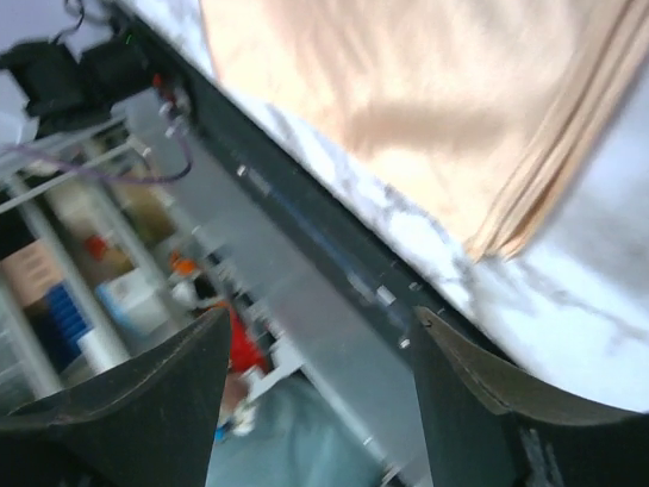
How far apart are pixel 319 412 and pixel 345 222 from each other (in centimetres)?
77.9

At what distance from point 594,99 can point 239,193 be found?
1.451 ft

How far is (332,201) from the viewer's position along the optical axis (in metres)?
0.361

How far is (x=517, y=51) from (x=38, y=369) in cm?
243.3

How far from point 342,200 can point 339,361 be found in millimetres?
332

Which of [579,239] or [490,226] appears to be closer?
[579,239]

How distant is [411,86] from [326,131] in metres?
0.087

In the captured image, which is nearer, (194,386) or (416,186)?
(194,386)

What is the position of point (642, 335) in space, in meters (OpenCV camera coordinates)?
(0.128, 0.037, 0.182)

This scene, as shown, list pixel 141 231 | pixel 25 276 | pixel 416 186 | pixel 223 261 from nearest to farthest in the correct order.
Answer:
1. pixel 416 186
2. pixel 223 261
3. pixel 25 276
4. pixel 141 231

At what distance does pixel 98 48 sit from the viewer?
0.497 meters

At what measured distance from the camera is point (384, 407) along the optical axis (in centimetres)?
56.6

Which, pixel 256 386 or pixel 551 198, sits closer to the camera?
pixel 551 198

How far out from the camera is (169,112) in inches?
23.06

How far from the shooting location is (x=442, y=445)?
98mm

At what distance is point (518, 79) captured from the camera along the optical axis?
0.536ft

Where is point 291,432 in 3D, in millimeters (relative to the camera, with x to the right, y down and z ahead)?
(-72, 413, 1008)

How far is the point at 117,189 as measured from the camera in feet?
8.564

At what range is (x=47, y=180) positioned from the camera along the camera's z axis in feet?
7.847

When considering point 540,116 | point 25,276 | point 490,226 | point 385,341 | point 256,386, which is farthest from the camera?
point 25,276

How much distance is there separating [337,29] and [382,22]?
0.036m

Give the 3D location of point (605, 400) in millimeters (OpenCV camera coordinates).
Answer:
(139, 78, 223)

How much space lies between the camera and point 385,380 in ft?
1.627
